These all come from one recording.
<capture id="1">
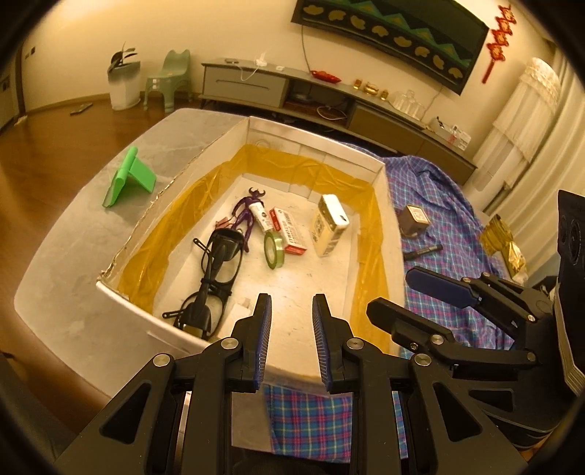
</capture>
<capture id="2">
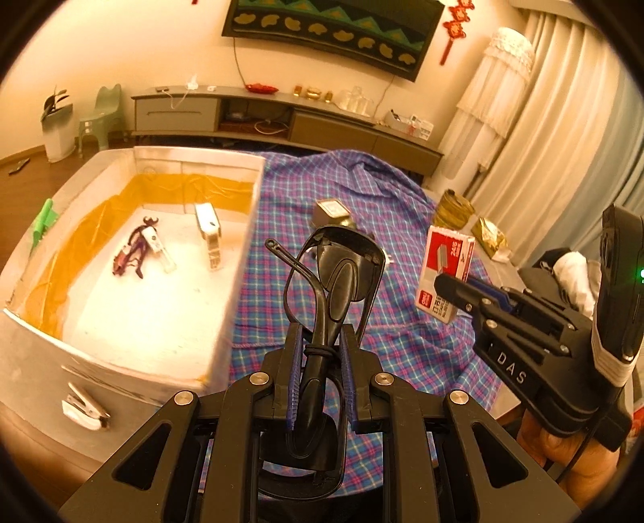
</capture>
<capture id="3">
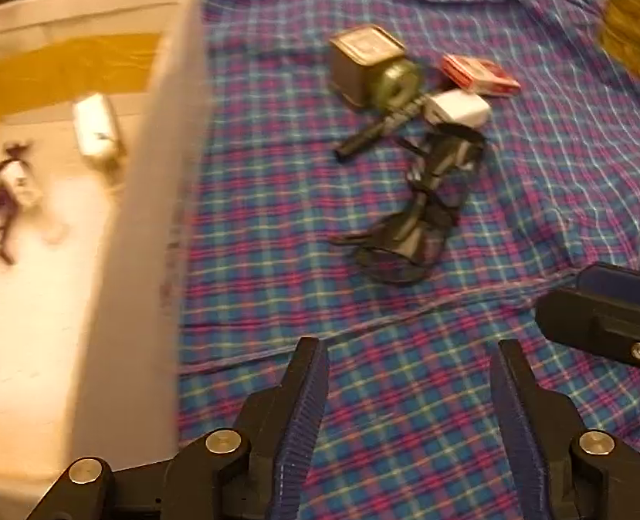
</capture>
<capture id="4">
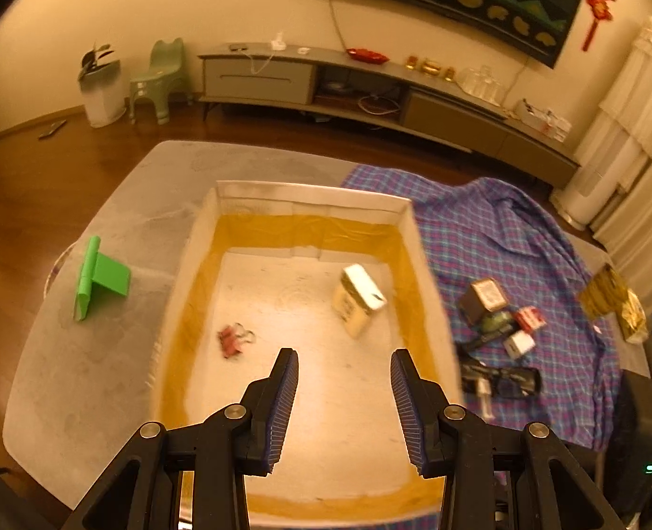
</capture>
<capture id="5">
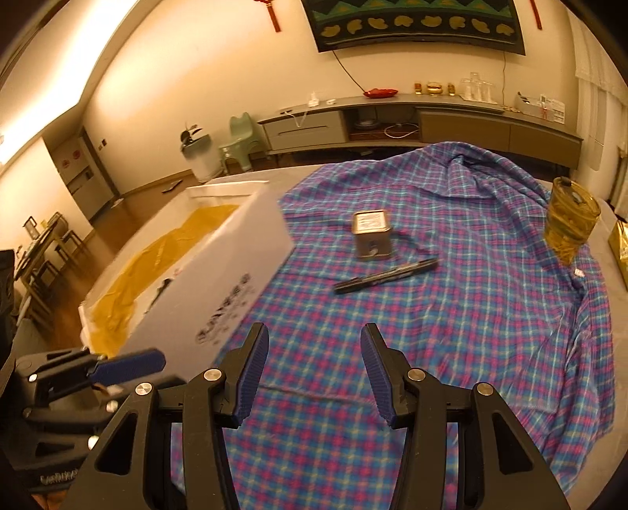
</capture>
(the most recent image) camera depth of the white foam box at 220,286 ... 10.1 in
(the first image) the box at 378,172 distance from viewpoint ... 12.3 in
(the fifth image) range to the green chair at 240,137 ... 72.3 in
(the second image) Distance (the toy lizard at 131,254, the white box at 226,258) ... 5.7 in
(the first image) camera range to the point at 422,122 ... 58.6 in
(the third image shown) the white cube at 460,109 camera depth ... 13.4 in
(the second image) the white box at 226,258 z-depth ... 13.1 in
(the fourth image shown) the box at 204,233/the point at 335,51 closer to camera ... The box at 204,233
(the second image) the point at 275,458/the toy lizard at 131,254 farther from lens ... The toy lizard at 131,254
